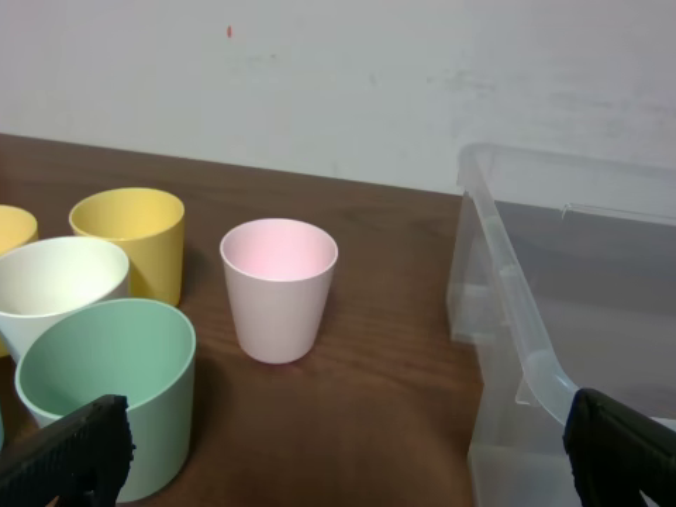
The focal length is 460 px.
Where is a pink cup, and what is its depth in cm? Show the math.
Pixel: (278, 252)
Edge pixels: (273, 218), (299, 357)
Span in pixels = sqrt((299 - 273)**2 + (357 - 218)**2) = 141 px
True span ~ 10.1 cm
Depth = focal length * true span / span in pixels = 460 * 10.1 / 141 = 33.0 cm
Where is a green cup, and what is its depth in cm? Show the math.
Pixel: (116, 349)
Edge pixels: (60, 321), (188, 444)
Span in pixels = sqrt((188 - 60)**2 + (444 - 321)**2) = 178 px
True span ~ 9.3 cm
Depth = focal length * true span / span in pixels = 460 * 9.3 / 178 = 24.0 cm
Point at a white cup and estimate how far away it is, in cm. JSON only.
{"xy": [62, 273], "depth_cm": 29.1}
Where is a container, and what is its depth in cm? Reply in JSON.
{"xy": [616, 293], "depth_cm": 41.8}
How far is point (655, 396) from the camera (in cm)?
33.3
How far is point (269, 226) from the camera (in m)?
0.333
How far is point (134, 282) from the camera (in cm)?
31.3
